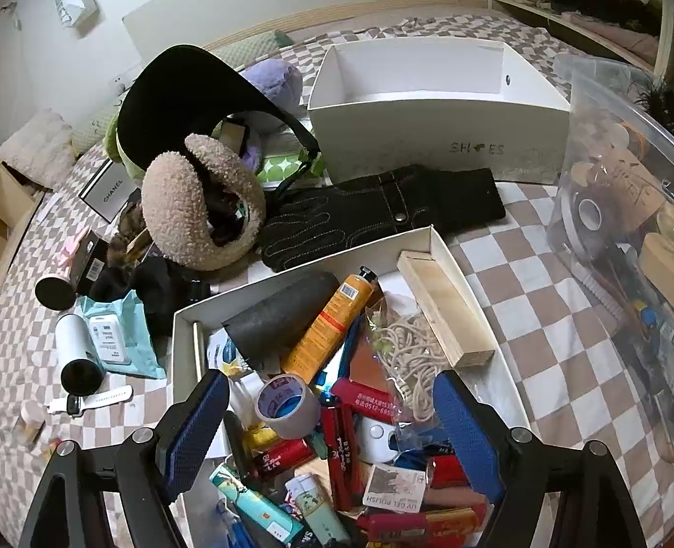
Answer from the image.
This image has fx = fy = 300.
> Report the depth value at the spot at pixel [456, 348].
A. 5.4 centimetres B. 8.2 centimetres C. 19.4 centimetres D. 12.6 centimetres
C
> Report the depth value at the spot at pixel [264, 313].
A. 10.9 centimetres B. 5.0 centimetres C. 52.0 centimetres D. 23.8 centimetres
D
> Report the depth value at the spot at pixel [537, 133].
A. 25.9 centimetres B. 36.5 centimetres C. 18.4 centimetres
A
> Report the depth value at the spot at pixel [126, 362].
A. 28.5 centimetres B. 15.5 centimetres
A
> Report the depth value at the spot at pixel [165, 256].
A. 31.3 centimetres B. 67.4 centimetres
A
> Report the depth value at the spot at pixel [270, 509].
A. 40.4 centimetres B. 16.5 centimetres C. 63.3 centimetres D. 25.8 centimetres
B
